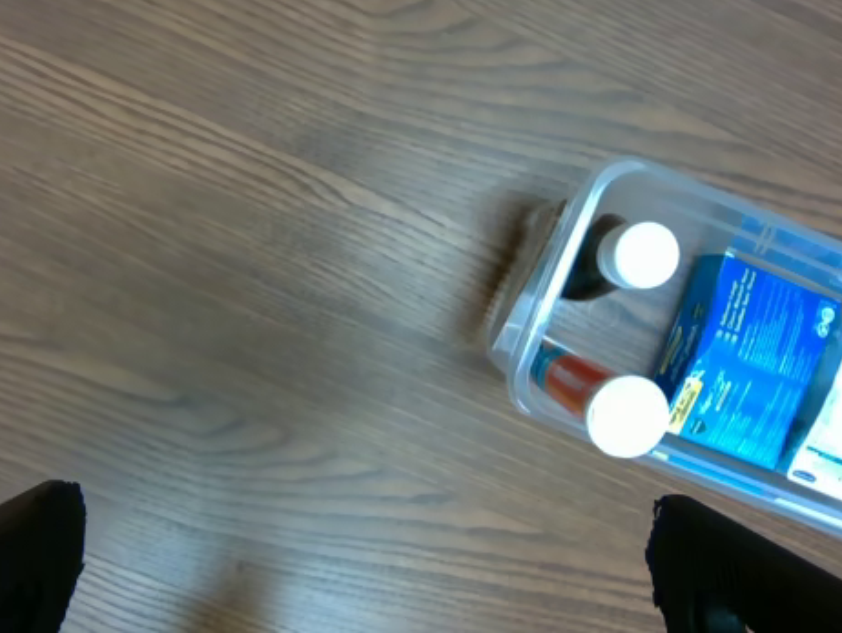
the white cap at pixel [640, 247] grasp width (millimeters) = 34
viewer distance to the white cap at pixel [640, 247] (millimeters) = 259
